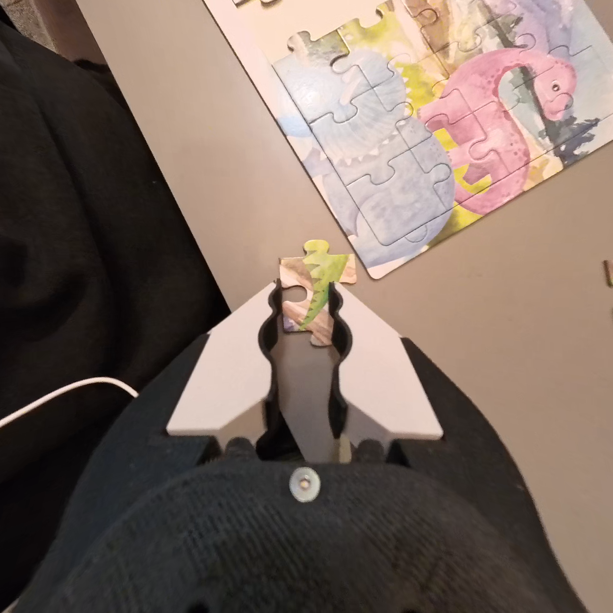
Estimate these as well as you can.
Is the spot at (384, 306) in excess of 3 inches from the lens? yep
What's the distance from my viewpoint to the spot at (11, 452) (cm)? Around 10.8 centimeters.
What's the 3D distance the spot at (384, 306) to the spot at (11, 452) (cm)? Close to 18.9 centimeters.
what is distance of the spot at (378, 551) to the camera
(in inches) Depth: 1.6 inches.
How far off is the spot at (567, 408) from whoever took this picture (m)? About 0.157 meters from the camera.
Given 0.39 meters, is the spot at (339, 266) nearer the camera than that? yep
